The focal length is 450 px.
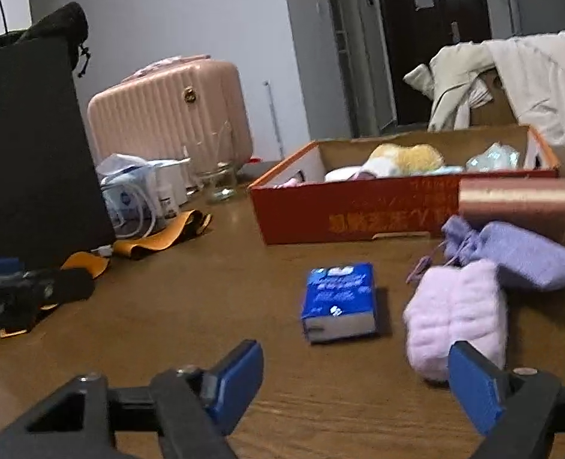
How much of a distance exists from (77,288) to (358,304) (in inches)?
7.49

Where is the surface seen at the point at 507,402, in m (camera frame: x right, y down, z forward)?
(0.048, 0.038, 0.084)

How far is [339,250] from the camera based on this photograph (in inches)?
18.29

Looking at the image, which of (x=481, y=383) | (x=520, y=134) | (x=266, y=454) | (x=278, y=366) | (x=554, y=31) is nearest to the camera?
(x=481, y=383)

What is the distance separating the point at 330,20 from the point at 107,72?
6.528ft

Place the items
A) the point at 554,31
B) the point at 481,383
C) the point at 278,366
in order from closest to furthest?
the point at 481,383, the point at 278,366, the point at 554,31

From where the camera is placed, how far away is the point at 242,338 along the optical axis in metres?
0.35

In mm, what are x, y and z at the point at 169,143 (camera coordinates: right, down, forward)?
(-214, -160, 808)

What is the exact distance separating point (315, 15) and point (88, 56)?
2940 millimetres

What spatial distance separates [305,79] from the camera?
3.03 metres

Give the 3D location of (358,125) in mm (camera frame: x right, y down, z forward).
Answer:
(710, -999, 4139)

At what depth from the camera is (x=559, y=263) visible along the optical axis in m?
0.26

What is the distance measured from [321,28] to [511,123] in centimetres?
248.2

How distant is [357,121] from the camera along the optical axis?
406.6cm

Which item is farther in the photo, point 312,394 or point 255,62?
point 255,62

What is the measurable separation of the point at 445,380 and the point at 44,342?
39.9 cm

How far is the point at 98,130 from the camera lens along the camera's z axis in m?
0.84

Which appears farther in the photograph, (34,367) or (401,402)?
(34,367)

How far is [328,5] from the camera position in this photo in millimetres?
3352

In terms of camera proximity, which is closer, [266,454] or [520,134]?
[266,454]

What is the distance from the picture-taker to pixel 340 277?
35.3 cm

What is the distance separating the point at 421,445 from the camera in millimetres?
211

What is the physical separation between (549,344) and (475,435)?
0.09 metres
